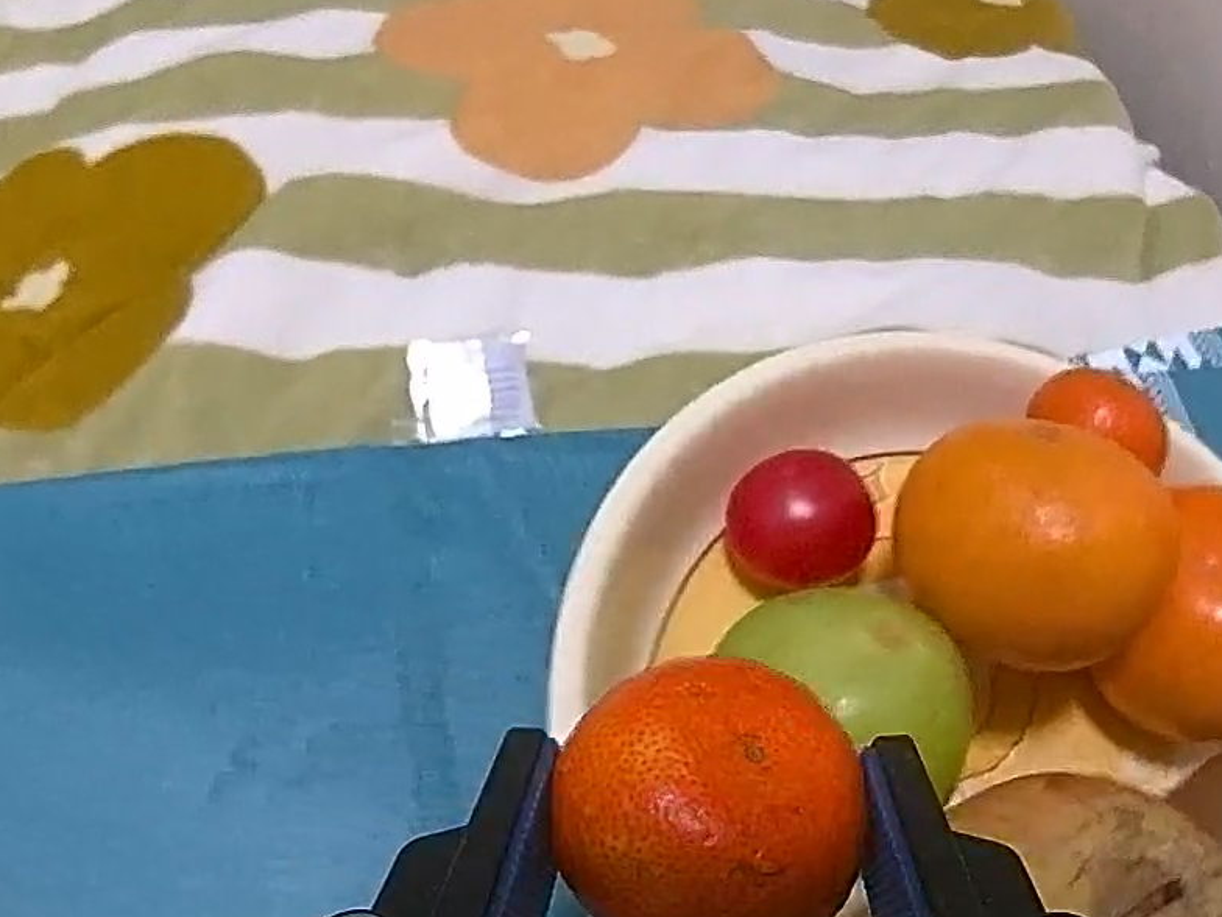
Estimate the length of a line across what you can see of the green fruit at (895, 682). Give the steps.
Physical size ≈ 4.5 cm
Endpoints: (769, 599), (972, 733)
Size in pixels = √((972 − 769)² + (733 − 599)²) = 243 px
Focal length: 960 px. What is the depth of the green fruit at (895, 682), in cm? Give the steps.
Distance = focal length × physical size / size in pixels = 960 × 4.5 / 243 = 17.8 cm
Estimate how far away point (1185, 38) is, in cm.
84.3
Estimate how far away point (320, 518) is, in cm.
21.7
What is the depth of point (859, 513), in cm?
20.8
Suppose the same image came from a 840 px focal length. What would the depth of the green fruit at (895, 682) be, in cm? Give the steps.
Distance = focal length × physical size / size in pixels = 840 × 4.5 / 243 = 15.6 cm
